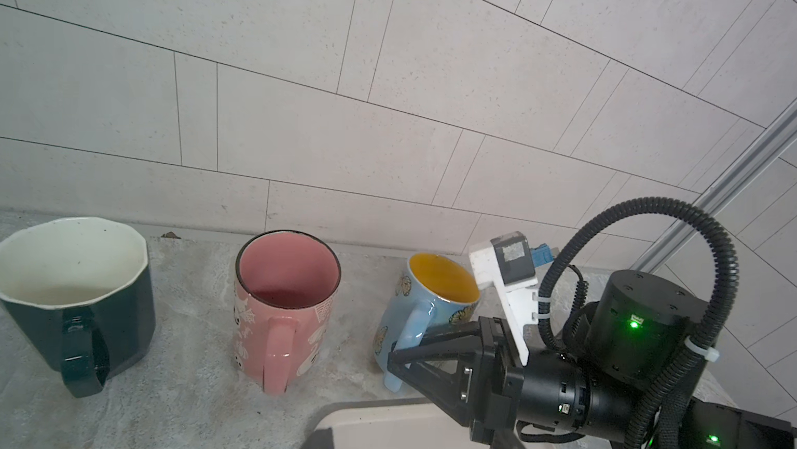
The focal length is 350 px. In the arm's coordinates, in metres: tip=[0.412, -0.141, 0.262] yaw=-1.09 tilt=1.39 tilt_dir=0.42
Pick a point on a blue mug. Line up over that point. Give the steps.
Blue mug: pixel (423, 296)
Spot straight below the gripper: below the picture
Offset right in the picture ≈ 0.060 m
Offset up in the picture ≈ 0.191 m
Picture right, in the arm's axes = (cos(yaw), sin(yaw)) = (cos(-1.09), sin(-1.09)) = (0.462, -0.887)
Picture up, in the arm's axes = (-sin(yaw), cos(yaw)) = (0.887, 0.462)
Move = offset right × picture right + offset up × picture up = 0.060 × (0.462, -0.887) + 0.191 × (0.887, 0.462) = (0.197, 0.035) m
Goal = tip + move = (0.412, -0.141) + (0.197, 0.035) = (0.609, -0.106) m
Distance to move = √(0.197² + 0.035²) = 0.200 m
Lined up to begin with (within 0.02 m)? 0.200 ≥ 0.02, so no
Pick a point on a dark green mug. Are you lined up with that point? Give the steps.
Dark green mug: pixel (66, 273)
Spot straight below the gripper: below the picture
Offset right in the picture ≈ -0.230 m
Offset up in the picture ≈ 0.169 m
Picture right, in the arm's axes = (cos(yaw), sin(yaw)) = (cos(-1.09), sin(-1.09)) = (0.462, -0.887)
Picture up, in the arm's axes = (-sin(yaw), cos(yaw)) = (0.887, 0.462)
Move = offset right × picture right + offset up × picture up = -0.230 × (0.462, -0.887) + 0.169 × (0.887, 0.462) = (0.044, 0.282) m
Goal = tip + move = (0.412, -0.141) + (0.044, 0.282) = (0.456, 0.141) m
Distance to move = √(0.044² + 0.282²) = 0.285 m
Lined up (within 0.02 m)? 0.285 ≥ 0.02, so no
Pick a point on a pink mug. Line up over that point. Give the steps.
Pink mug: pixel (288, 268)
Spot straight below the gripper: below the picture
Offset right in the picture ≈ -0.069 m
Offset up in the picture ≈ 0.216 m
Picture right, in the arm's axes = (cos(yaw), sin(yaw)) = (cos(-1.09), sin(-1.09)) = (0.462, -0.887)
Picture up, in the arm's axes = (-sin(yaw), cos(yaw)) = (0.887, 0.462)
Move = offset right × picture right + offset up × picture up = -0.069 × (0.462, -0.887) + 0.216 × (0.887, 0.462) = (0.160, 0.161) m
Goal = tip + move = (0.412, -0.141) + (0.160, 0.161) = (0.572, 0.020) m
Distance to move = √(0.160² + 0.161²) = 0.227 m
Lined up to begin with (within 0.02 m)? 0.227 ≥ 0.02, so no
